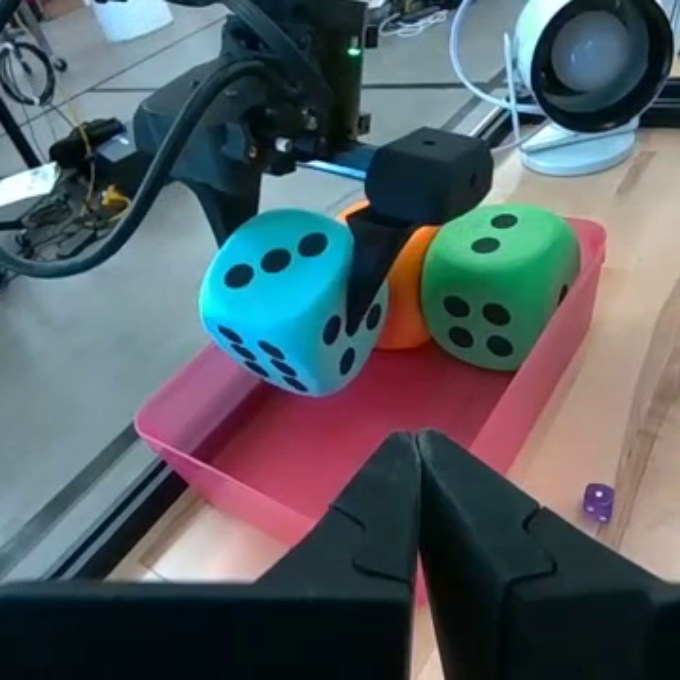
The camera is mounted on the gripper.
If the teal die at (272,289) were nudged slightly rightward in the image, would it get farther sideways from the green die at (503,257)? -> no
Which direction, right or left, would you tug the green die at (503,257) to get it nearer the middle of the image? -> left
